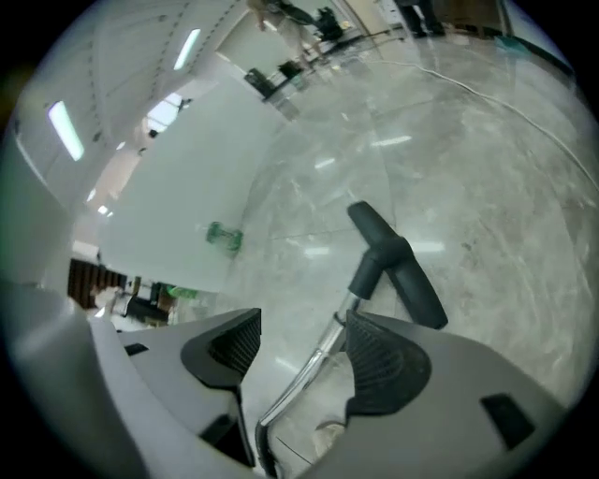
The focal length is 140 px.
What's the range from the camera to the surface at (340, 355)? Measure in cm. 22.4cm or so.
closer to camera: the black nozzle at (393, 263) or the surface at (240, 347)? the surface at (240, 347)
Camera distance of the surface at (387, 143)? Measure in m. The surface at (387, 143) sits about 0.305m away.
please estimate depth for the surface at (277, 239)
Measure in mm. Maybe 454mm.
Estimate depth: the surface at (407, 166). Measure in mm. The camera is 256mm from the surface at (407, 166).
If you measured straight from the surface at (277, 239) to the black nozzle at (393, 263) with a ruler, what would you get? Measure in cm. It's about 35.1cm.
